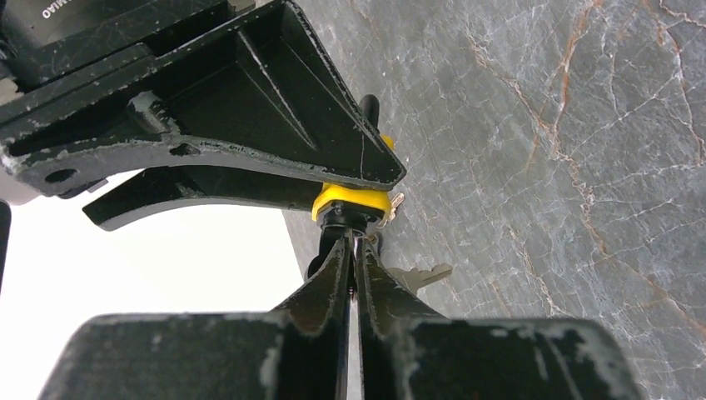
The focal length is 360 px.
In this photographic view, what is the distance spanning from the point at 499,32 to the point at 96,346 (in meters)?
0.21

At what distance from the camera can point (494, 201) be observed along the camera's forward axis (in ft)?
0.73

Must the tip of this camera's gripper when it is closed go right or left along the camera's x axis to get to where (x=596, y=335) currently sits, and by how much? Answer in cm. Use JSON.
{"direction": "right", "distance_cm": 2.4}

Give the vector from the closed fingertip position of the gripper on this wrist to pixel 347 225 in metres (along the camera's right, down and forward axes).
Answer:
(-0.003, -0.009, 0.000)

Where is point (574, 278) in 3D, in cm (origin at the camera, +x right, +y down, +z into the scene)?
(11.3, 4.1, 18.8)

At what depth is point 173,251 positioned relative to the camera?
66.6 cm

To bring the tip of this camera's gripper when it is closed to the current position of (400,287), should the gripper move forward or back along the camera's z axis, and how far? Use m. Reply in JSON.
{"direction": "back", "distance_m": 0.057}

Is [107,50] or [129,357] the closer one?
[129,357]

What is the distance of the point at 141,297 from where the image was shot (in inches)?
24.96

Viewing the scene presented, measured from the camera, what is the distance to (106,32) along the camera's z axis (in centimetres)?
11.0

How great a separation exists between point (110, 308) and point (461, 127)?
0.67 metres

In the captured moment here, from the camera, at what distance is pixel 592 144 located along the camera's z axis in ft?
0.53

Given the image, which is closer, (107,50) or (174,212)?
(107,50)

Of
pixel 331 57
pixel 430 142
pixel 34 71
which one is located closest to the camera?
pixel 34 71

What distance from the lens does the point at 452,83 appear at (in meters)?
0.23

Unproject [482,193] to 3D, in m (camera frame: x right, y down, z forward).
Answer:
(0.080, -0.005, 0.231)

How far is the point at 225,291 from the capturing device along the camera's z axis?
2.257 ft

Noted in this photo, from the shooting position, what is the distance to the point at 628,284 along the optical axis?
16.4 centimetres

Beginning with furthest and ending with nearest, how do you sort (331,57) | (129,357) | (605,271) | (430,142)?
1. (331,57)
2. (430,142)
3. (605,271)
4. (129,357)

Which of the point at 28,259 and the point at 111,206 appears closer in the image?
the point at 111,206

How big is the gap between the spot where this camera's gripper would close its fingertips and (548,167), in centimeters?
11.2

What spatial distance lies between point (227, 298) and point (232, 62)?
2.095ft

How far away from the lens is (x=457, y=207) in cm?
25.5

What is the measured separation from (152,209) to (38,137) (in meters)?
0.08

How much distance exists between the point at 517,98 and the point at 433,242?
137 mm

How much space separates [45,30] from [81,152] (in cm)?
5.7

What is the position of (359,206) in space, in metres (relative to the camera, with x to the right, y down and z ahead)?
(0.000, 0.002, 0.142)
